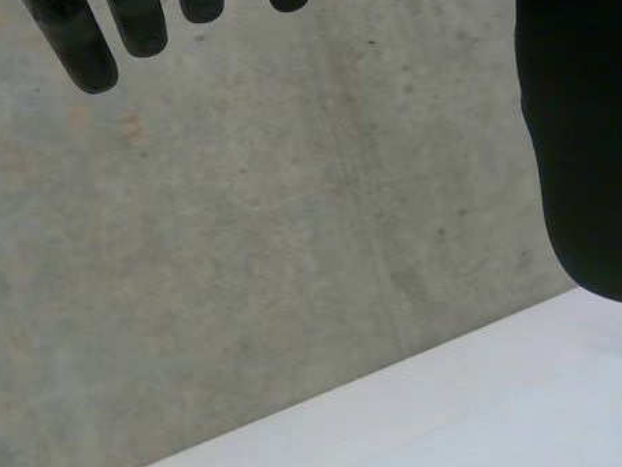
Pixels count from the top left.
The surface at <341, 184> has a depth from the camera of 707 mm.
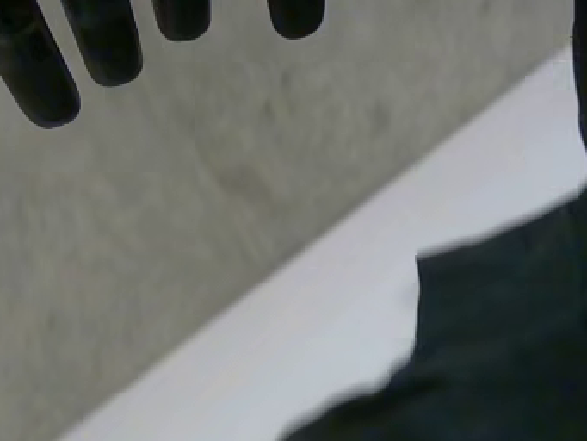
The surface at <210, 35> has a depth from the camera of 700 mm.
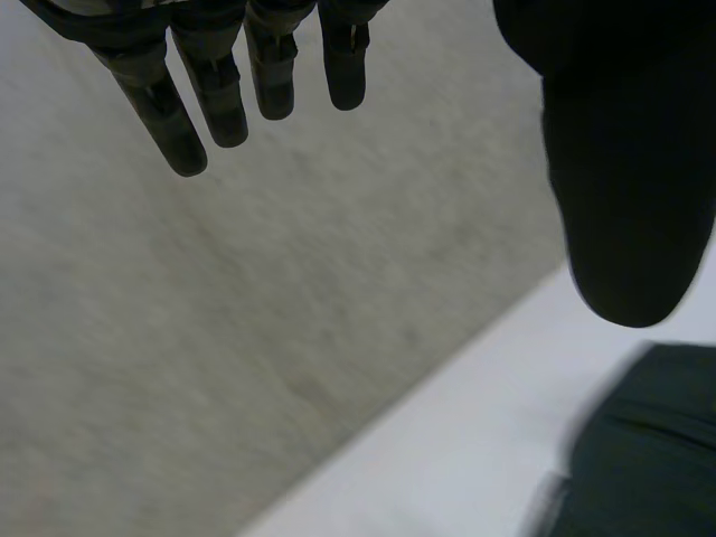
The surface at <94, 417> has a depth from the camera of 518 mm.
